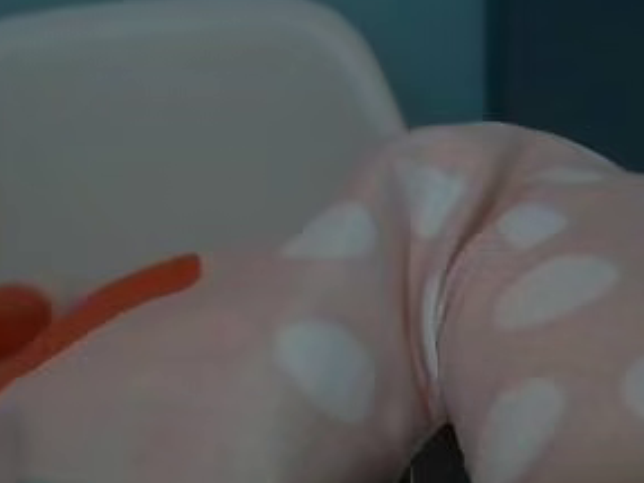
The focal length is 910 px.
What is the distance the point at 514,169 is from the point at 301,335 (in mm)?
47

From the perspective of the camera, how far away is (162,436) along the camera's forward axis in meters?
0.08

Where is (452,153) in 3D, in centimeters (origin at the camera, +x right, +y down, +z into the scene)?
(1.8, -1.2, 12.5)

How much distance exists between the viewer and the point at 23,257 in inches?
18.09

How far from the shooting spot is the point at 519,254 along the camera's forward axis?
0.329 feet

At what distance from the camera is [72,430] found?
0.284 ft

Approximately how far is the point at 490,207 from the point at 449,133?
1.8 cm

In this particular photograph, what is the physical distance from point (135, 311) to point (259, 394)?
0.03 meters

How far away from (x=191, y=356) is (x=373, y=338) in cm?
1.9

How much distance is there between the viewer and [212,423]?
82mm

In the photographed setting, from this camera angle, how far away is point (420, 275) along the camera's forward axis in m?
0.11

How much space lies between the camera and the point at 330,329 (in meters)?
0.10

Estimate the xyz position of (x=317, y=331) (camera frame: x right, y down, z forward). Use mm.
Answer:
(0, 9, 93)

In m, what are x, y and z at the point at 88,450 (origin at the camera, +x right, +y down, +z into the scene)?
(-0.021, 0.019, 0.084)

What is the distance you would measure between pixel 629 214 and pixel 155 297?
0.06 meters

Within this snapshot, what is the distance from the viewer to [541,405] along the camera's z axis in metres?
0.07

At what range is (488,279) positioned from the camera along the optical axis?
3.90 inches
